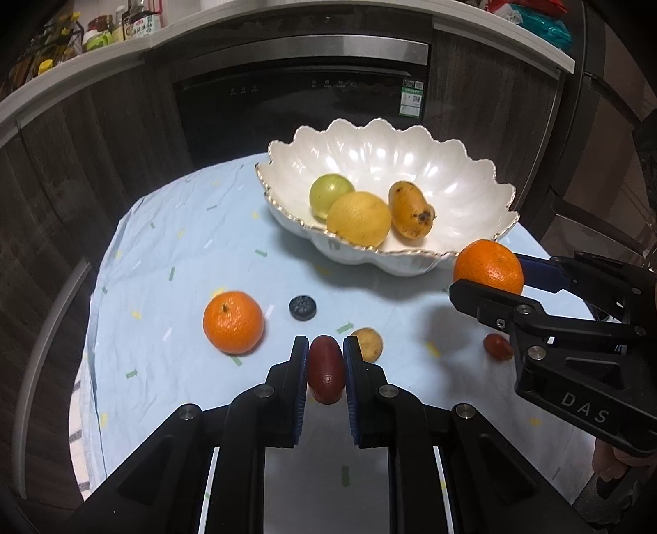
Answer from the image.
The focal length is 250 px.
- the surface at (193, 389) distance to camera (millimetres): 159
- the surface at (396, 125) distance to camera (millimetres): 452
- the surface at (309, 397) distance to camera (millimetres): 161
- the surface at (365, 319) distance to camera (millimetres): 200
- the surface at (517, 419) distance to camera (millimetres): 134
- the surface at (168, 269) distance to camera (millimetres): 232
